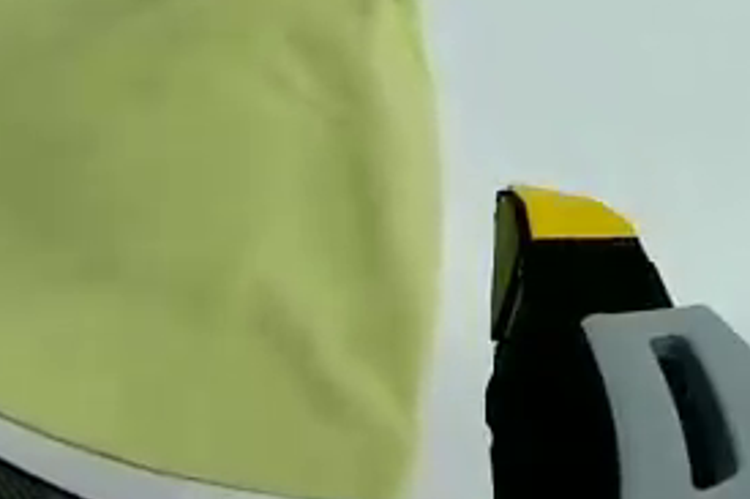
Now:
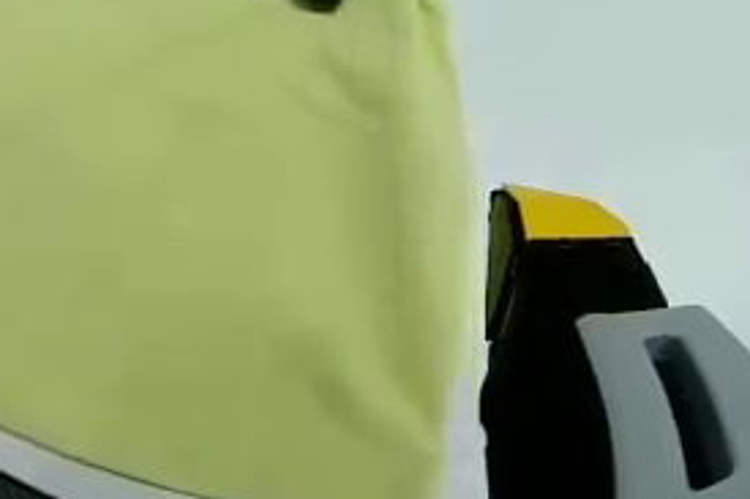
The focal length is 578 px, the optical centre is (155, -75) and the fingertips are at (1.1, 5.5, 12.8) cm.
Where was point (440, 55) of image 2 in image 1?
[413, 43]
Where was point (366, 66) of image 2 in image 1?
[338, 52]
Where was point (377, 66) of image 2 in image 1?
[349, 52]
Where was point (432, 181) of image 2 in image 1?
[404, 167]
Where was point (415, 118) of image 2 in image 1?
[387, 104]
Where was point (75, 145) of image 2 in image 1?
[55, 125]
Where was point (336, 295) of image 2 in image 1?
[308, 277]
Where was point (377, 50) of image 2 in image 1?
[349, 36]
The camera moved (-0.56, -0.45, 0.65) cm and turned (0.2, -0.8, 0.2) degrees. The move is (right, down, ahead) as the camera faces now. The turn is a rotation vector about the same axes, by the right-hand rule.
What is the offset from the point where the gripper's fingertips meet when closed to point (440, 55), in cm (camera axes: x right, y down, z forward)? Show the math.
Same point in image 1: (413, 43)
Lens distortion: too large to triangulate
Depth by eye ~ 20.1 cm
Right of the camera ~ 11.1 cm
Down from the camera ~ 5.1 cm
From the fingertips = (right, down, depth) - fingertips = (11.1, 5.1, 20.1) - (1.1, 5.5, 12.8) = (10.0, -0.4, 7.3) cm
Between the fingers? no
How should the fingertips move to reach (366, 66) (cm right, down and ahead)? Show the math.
Same point in image 1: (338, 52)
Lens distortion: too large to triangulate
Depth by eye ~ 20.8 cm
Right of the camera ~ 8.2 cm
Down from the camera ~ 5.5 cm
From the fingertips = (right, down, depth) - fingertips = (8.2, 5.5, 20.8) - (1.1, 5.5, 12.8) = (7.1, 0.0, 8.0) cm
Between the fingers? no
